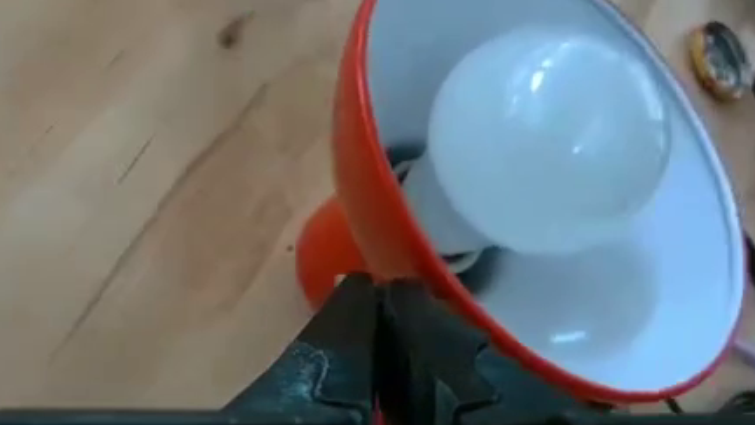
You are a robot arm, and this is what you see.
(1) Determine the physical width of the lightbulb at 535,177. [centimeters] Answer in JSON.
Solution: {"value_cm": 6}
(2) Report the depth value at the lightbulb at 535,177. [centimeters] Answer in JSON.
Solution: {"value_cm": 13}
